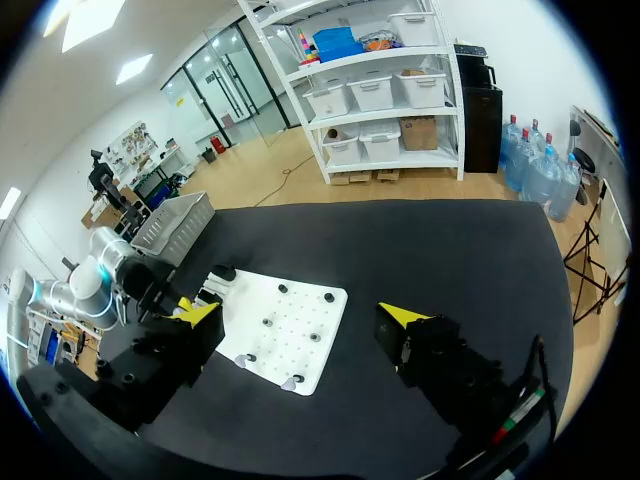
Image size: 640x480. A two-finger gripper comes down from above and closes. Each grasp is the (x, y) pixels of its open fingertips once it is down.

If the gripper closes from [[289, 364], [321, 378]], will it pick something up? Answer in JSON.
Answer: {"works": false, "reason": "slips"}

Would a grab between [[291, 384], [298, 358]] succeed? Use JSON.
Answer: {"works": false, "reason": "finger_hits_object"}

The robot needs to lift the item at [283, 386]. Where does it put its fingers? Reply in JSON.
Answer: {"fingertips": [[285, 379], [310, 386]]}

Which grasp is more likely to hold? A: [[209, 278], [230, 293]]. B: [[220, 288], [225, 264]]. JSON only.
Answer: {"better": "B", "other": "slips"}

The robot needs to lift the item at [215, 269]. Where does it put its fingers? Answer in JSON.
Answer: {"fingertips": [[218, 289], [234, 260]]}

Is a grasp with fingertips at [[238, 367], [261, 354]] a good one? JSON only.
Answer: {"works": true}

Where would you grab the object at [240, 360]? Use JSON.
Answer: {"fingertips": [[248, 350], [249, 373]]}

